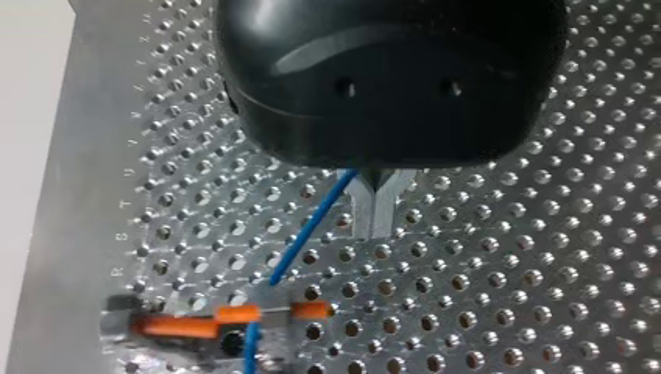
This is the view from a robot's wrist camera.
the surface at (41, 184) → the surface at (597, 248) length = 321mm
the surface at (335, 342) z-depth = 239mm
deeper object, the surface at (41, 268) vs the surface at (10, 147) = The surface at (10, 147)
viewer distance to the surface at (41, 184) = 280mm
